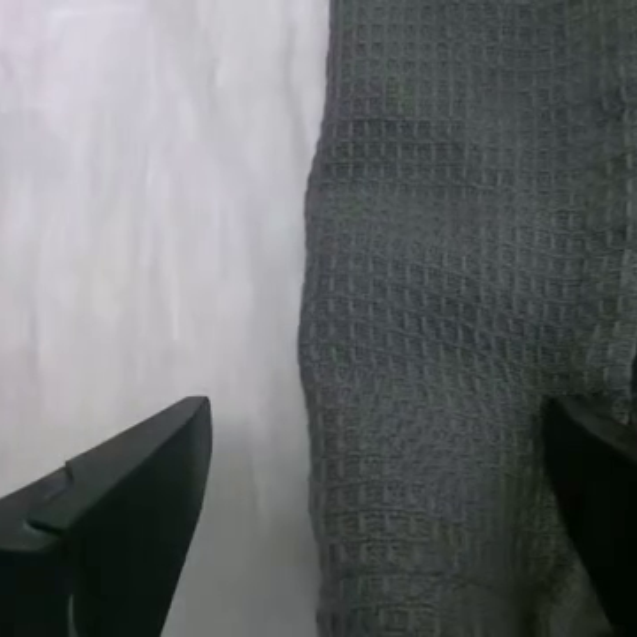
Input: From the wrist cam's point of view, where is the towel at (505, 266) relative to the gripper's aim, horizontally and vertically?
Output: right by 24mm and up by 27mm
Input: How far forward must the end effector still travel before its fingertips draw level with the towel at (505, 266)?
Output: about 12mm
